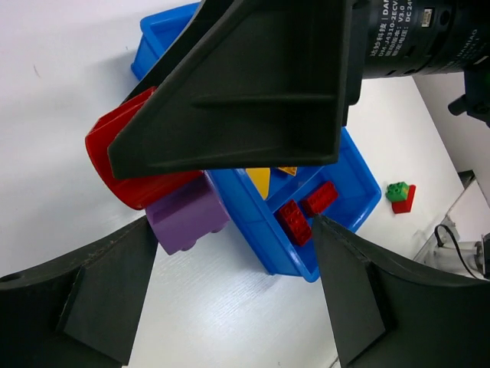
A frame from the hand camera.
If the camera rolled a full turn around its lens axis, which side of the image would the green lego at (396, 192) be on, left or right?
Answer:
right
Someone ordered these by distance from the lens, farthest first: the red half-round lego at (138, 192), then the green lego at (396, 192). Is that correct or wrong?
Answer:
wrong
Which side of the green lego at (396, 192) do I nudge, right or left, so it ends up farther from the middle of the image?
Answer:
left
Making a collage where they overlap and the real depth order is kept, which of the purple lego at (191, 212) or the green lego at (396, 192) goes in front?
Answer:
the purple lego
